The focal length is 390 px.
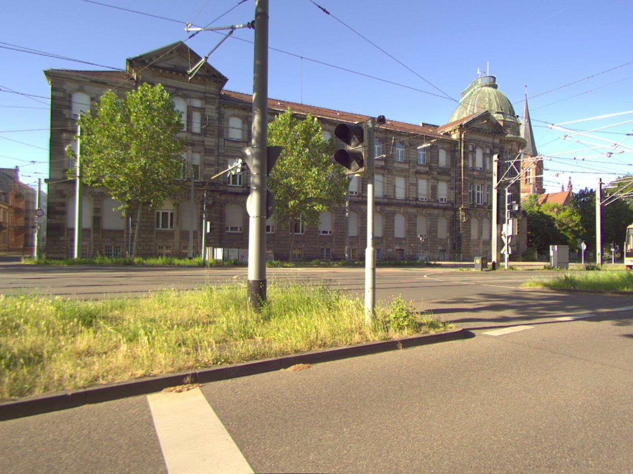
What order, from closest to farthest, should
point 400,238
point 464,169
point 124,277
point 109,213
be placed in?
point 124,277
point 109,213
point 400,238
point 464,169

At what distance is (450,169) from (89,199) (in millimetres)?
42838

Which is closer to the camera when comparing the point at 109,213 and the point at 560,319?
the point at 560,319

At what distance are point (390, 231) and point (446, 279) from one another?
33.3m

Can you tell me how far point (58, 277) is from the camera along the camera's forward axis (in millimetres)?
12194

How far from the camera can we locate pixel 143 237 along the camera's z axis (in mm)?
33922

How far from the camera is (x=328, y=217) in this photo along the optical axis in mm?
44354

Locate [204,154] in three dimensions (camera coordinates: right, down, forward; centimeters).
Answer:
(-1069, -762, 3677)

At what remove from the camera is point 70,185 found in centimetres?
3220

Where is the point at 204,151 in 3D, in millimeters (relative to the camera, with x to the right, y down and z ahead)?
(-10718, -7865, 36781)

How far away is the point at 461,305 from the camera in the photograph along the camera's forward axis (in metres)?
9.23

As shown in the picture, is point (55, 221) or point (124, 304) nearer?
point (124, 304)

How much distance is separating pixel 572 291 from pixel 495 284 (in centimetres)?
219

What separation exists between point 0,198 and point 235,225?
6036 centimetres

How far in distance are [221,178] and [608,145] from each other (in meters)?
30.3

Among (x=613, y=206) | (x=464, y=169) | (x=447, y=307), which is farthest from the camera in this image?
(x=613, y=206)

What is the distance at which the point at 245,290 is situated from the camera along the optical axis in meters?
6.74

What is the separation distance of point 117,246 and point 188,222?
9.04 m

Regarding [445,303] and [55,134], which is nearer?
[445,303]

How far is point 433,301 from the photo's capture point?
9.93 m

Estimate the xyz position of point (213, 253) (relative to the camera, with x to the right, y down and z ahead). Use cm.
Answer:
(-816, 124, 3046)

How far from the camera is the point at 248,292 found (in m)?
6.67

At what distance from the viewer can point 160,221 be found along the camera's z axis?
35142mm
